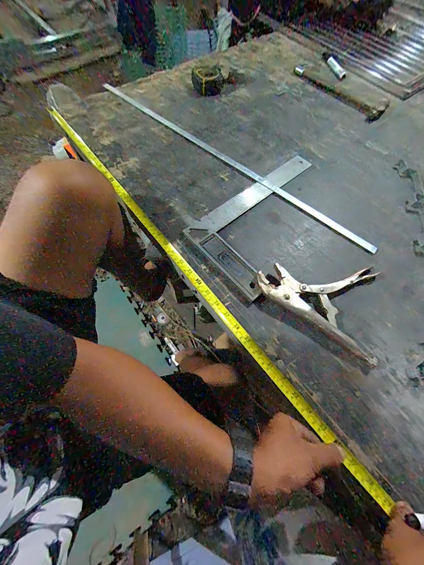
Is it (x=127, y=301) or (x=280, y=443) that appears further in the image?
(x=127, y=301)

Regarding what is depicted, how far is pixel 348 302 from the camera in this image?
1.272ft

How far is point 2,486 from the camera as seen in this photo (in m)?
0.244

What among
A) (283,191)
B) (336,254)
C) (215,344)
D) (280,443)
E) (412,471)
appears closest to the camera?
(280,443)

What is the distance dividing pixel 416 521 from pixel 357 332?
216 millimetres

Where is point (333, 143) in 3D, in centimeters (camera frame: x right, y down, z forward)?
(28.6, -32.6, 53.5)

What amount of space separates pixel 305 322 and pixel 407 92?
745mm

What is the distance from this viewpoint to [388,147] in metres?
0.532

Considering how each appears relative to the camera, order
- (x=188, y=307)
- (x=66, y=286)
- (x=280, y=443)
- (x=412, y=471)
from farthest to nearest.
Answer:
(x=188, y=307)
(x=66, y=286)
(x=412, y=471)
(x=280, y=443)

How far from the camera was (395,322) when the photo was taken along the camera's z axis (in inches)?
15.08

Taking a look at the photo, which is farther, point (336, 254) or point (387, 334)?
point (336, 254)

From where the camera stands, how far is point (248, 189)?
0.480 m

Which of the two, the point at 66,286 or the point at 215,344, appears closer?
the point at 66,286

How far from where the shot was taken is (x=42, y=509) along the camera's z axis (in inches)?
9.93

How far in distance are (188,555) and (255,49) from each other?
1.631 meters

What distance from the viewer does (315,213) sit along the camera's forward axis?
467 mm

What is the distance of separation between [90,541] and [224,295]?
1.064 m

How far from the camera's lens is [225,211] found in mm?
453

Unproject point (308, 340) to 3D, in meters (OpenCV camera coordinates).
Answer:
(0.149, 0.090, 0.352)

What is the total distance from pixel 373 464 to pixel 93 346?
1.270ft

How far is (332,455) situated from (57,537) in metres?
0.321

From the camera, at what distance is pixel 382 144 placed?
1.757ft

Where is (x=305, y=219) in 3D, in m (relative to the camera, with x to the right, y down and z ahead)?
(0.189, -0.126, 0.459)
